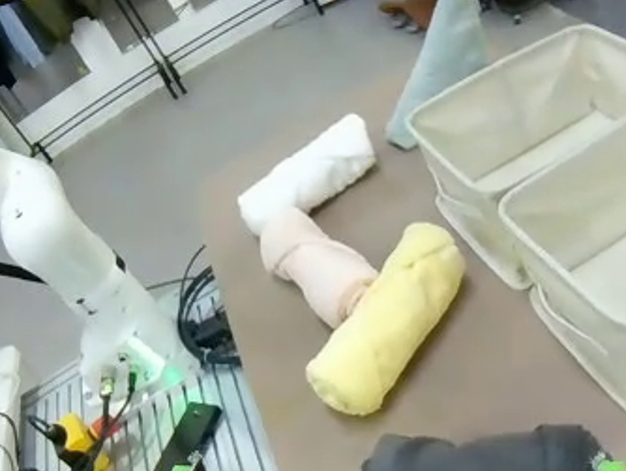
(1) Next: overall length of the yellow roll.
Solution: roughly 0.217 metres
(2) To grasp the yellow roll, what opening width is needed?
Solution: roughly 0.077 metres
